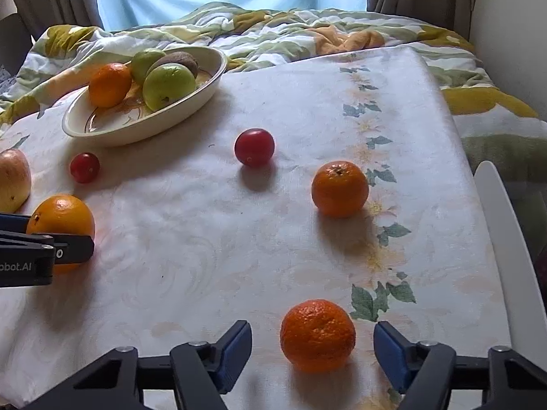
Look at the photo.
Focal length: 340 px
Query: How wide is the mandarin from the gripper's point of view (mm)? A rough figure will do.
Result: 35
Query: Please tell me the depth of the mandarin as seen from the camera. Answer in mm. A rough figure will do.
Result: 142
